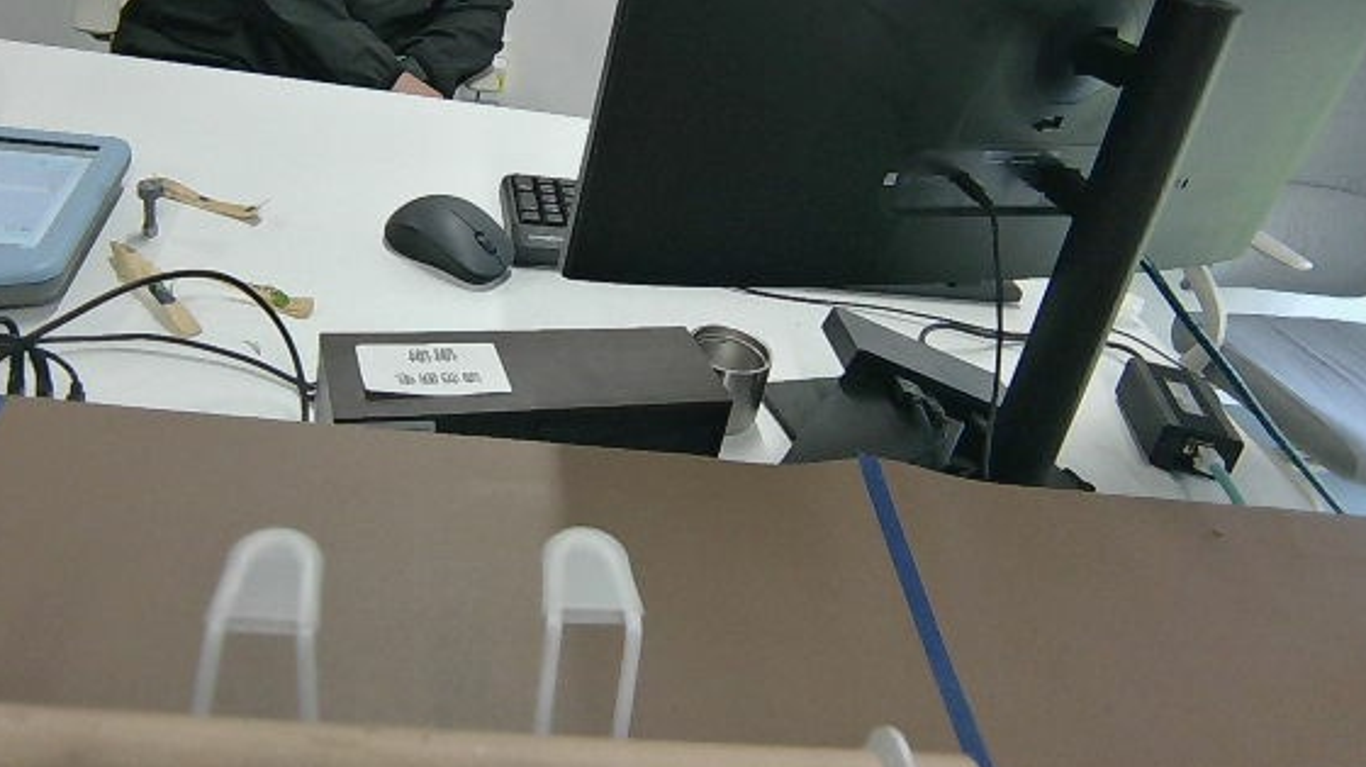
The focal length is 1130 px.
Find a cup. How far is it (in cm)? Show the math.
Position in the image: (741, 361)
Edges: (725, 326), (754, 414)
Size in the image = √((754 - 725)² + (414 - 326)²) = 93 px
Real size ≈ 6.2 cm
Distance = focal length · real size / size in the image = 1130 · 6.2 / 93 = 75.3 cm
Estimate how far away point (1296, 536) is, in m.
0.56
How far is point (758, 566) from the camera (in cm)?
47.7
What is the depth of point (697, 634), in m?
0.44
